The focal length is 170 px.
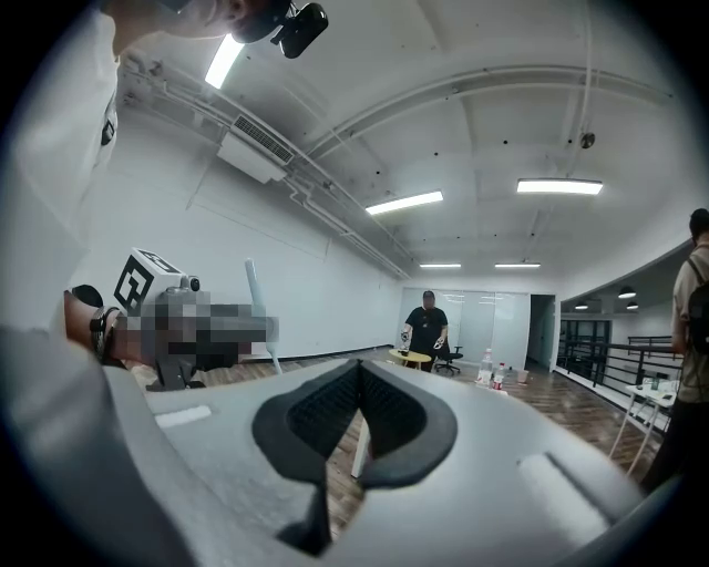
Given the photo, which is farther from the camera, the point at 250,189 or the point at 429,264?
the point at 429,264

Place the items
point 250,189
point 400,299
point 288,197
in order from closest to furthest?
point 250,189 → point 288,197 → point 400,299

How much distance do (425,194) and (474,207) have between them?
6.916 feet

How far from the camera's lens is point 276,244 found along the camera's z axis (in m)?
2.787

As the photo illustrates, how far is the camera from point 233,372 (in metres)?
1.906

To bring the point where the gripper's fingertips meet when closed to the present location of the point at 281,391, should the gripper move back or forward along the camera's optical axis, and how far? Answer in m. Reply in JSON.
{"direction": "back", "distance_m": 0.038}

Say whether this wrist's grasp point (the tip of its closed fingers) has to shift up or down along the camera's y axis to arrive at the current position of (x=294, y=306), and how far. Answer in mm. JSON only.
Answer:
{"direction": "down", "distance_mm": 466}

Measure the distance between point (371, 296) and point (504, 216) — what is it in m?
4.208

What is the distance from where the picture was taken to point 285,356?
287.7cm

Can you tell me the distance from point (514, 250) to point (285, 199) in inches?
256.83

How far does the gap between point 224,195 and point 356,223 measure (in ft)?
9.611

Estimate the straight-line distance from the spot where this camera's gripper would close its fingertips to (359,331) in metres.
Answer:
4.813

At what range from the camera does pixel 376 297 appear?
5.333 meters

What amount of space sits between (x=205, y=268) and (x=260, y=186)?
5.441 ft

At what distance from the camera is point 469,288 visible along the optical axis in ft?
16.864

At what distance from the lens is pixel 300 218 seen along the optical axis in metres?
3.166

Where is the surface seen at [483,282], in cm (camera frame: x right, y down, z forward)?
(418.1, 12.4, 490.0)

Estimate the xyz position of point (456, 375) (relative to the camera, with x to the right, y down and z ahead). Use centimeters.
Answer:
(235.0, 233.3, 337.9)

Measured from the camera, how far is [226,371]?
6.129ft

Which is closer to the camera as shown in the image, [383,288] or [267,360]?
[267,360]

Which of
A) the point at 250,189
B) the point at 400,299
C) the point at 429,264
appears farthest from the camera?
the point at 400,299

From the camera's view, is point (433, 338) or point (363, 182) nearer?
point (433, 338)

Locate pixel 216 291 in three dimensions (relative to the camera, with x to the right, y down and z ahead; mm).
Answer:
(-2104, 185, 2032)

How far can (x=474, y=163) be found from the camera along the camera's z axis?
2106 millimetres

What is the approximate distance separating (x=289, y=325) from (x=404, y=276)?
4361 mm

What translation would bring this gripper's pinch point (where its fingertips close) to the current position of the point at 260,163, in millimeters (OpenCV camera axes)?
(-1386, -1696, 1787)

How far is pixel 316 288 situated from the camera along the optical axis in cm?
350.6
